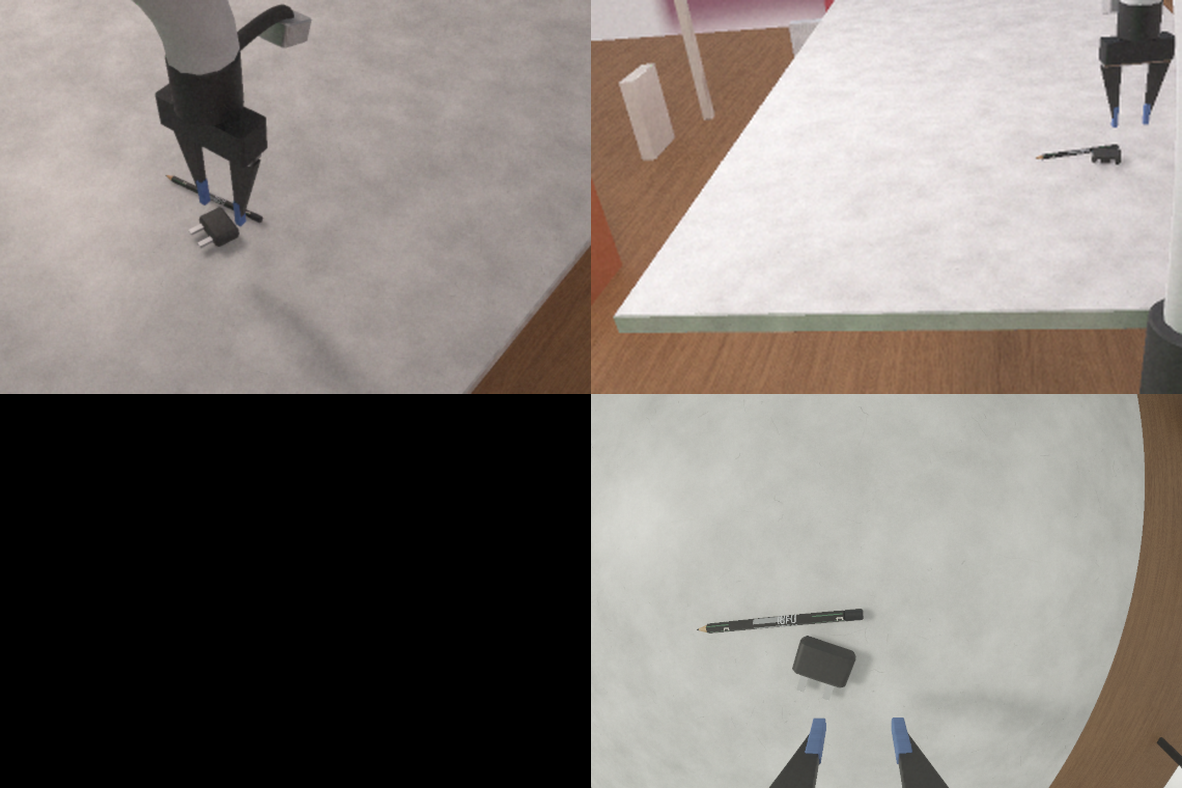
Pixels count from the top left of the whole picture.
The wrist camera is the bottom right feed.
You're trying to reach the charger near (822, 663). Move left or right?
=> left
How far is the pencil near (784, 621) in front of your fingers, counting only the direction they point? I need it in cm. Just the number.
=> 5.7
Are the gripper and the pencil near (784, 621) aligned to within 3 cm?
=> no
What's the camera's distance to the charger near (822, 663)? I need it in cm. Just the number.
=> 21.3
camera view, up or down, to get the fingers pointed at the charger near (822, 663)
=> up
